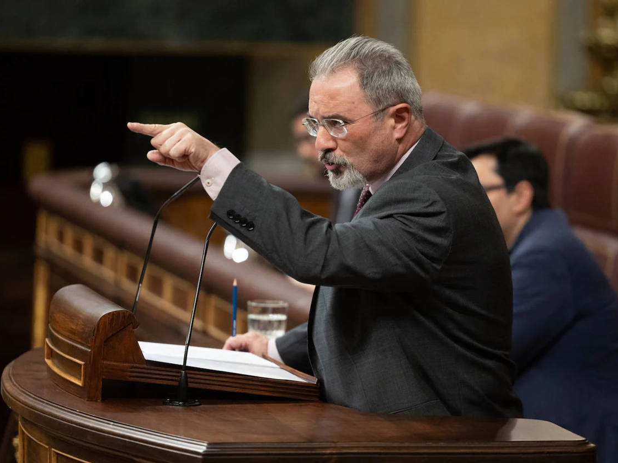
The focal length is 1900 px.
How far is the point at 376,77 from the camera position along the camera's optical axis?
3278 mm

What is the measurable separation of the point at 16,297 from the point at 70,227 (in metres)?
5.28

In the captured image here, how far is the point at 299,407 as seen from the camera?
3254 mm

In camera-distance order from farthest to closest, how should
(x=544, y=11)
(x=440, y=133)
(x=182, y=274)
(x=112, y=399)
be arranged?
1. (x=544, y=11)
2. (x=440, y=133)
3. (x=182, y=274)
4. (x=112, y=399)

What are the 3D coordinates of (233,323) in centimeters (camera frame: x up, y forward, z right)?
(-21, 423, -17)

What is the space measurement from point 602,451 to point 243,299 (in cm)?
118

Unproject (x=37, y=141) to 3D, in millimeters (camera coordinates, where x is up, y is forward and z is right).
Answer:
(740, 15695, -2238)

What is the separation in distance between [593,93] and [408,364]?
974cm

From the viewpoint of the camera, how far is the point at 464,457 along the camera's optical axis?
9.42 ft

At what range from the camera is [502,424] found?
10.4 feet

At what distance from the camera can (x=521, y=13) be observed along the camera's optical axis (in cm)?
1283

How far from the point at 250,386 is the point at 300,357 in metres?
0.70

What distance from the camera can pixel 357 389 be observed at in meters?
3.28

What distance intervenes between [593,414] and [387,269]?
7.35 ft

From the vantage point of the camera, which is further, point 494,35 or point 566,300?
point 494,35

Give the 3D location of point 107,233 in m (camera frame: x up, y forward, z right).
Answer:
(-0.01, 8.55, -0.90)

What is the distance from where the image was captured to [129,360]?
10.3ft

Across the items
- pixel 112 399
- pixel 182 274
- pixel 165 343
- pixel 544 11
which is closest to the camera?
pixel 112 399

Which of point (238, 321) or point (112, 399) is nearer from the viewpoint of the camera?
point (112, 399)

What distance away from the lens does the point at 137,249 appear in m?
7.92

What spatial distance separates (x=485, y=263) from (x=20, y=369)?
0.91 meters

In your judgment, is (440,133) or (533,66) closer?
(440,133)

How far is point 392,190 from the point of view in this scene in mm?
3174
